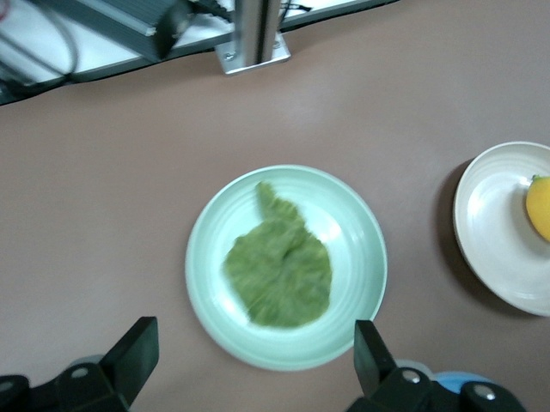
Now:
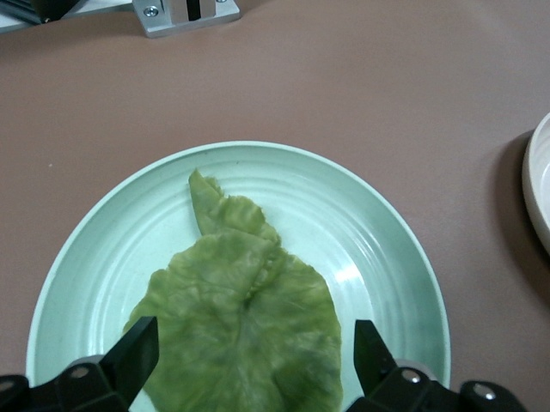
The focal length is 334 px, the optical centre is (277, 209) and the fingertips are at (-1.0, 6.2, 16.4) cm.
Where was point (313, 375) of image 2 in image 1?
[315, 293]
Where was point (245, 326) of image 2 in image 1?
[284, 267]
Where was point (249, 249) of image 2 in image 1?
[288, 229]
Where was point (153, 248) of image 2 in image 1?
[236, 223]
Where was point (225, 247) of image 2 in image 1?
[276, 227]
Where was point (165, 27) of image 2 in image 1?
[238, 69]
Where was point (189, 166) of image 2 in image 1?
[257, 178]
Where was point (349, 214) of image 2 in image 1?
[345, 211]
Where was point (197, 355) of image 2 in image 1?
[260, 279]
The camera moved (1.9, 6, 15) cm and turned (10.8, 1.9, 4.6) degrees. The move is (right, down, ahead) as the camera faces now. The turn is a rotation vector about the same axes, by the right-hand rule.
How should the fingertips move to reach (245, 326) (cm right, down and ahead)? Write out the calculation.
Same point in image 1: (284, 267)
Lens distortion: small
Corrected for the turn = (284, 267) rotated by (-10.8, -1.9, -4.6) degrees = (280, 334)
Disparity in x = 280 - 245 = 35 px
Pixels from centre = 280 - 277 = 3 px
Depth = (focal length · move right - pixels from centre · move ahead) / disparity = (334 · 1.9 - 3 · 15) / 35 = (634.6 - 45) / 35 = 589.6 / 35 = 16.8 cm
Right of the camera = (x - centre x) · depth / focal length = (245 - 277) · 16.8 / 334 = -1.6 cm
Down from the camera = (y - centre y) · depth / focal length = (326 - 209) · 16.8 / 334 = 5.9 cm
Offset = (right, down, depth) - fingertips = (-1.6, 5.9, 16.8) - (-1.0, 6.2, 16.4) = (-0.6, -0.3, 0.4) cm
Would the fingertips close on that exact spot? yes
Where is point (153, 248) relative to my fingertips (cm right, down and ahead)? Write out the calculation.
Same point in image 1: (236, 223)
Lens distortion: small
Corrected for the turn = (236, 223) rotated by (-10.8, -1.9, -4.6) degrees = (227, 291)
Disparity in x = 227 - 153 = 74 px
Pixels from centre = 227 - 277 = -50 px
Depth = (focal length · move right - pixels from centre · move ahead) / disparity = (334 · 1.9 - (-50) · 15) / 74 = (634.6 - (-750)) / 74 = 1384.6 / 74 = 18.7 cm
Right of the camera = (x - centre x) · depth / focal length = (153 - 277) · 18.7 / 334 = -6.9 cm
Down from the camera = (y - centre y) · depth / focal length = (248 - 209) · 18.7 / 334 = 2.2 cm
Offset = (right, down, depth) - fingertips = (-6.9, 2.2, 18.7) - (-1.0, 6.2, 16.4) = (-5.9, -4.0, 2.3) cm
Would the fingertips close on that exact spot? no
